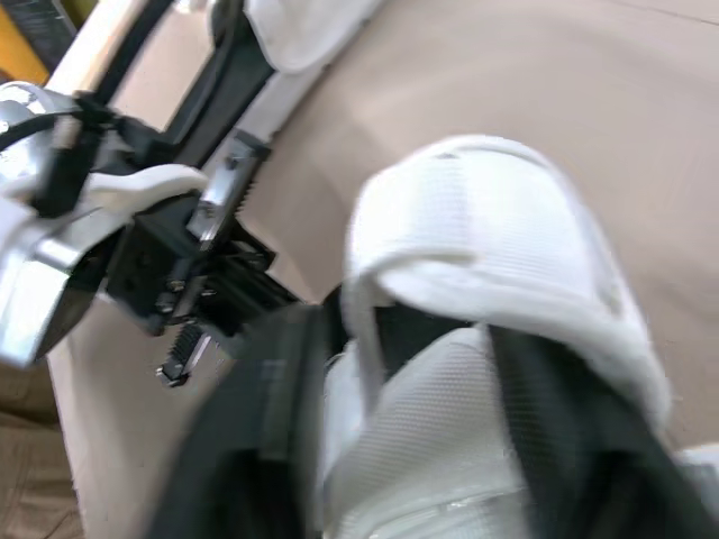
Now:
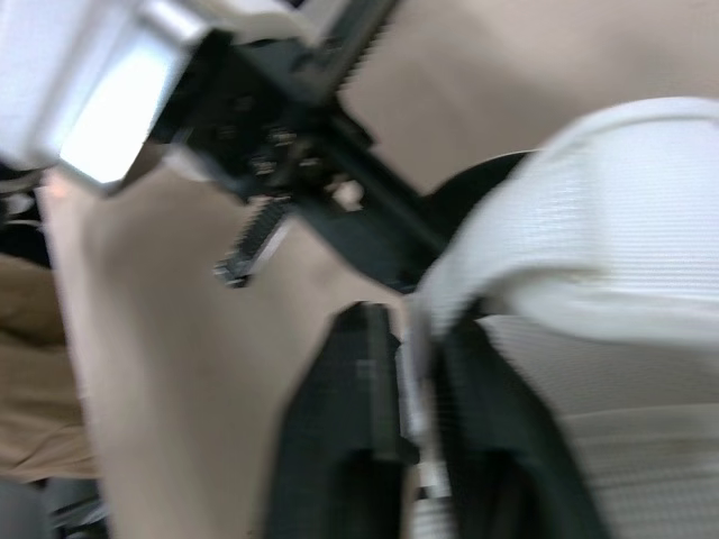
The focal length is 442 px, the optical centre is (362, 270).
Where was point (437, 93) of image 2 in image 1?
[338, 198]
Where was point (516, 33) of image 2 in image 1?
[395, 142]
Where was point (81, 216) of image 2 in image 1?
hidden
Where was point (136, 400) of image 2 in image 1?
[116, 487]
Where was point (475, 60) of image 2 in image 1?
[366, 167]
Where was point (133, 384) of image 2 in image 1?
[113, 473]
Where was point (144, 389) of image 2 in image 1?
[122, 476]
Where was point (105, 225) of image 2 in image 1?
[85, 325]
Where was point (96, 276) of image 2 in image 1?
[79, 373]
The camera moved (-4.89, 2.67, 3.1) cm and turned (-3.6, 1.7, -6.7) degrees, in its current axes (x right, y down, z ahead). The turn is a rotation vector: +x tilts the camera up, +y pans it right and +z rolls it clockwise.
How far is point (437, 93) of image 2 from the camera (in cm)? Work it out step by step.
Same point in image 1: (338, 198)
Lens distortion: small
Without the rotation = (338, 198) rotated by (3.6, -1.7, 6.7) degrees = (335, 166)
Shift in x = 335 - 437 = -102 px
Pixels from centre = 335 - 362 = -27 px
Depth = (focal length * move right - pixels from centre * move ahead) / shift = (442 * (-4.89) - (-27) * 3.1) / (-102) = (-2161.38 - (-83.7)) / (-102) = -2077.68 / (-102) = 20.4 cm
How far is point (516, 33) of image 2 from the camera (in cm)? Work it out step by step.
Same point in image 1: (395, 142)
Lens distortion: small
Without the rotation = (395, 142) rotated by (3.6, -1.7, 6.7) degrees = (399, 116)
Shift in x = 399 - 516 = -117 px
Pixels from centre = 399 - 362 = 37 px
Depth = (focal length * move right - pixels from centre * move ahead) / shift = (442 * (-4.89) - 37 * 3.1) / (-117) = (-2161.38 - 114.7) / (-117) = -2276.08 / (-117) = 19.5 cm
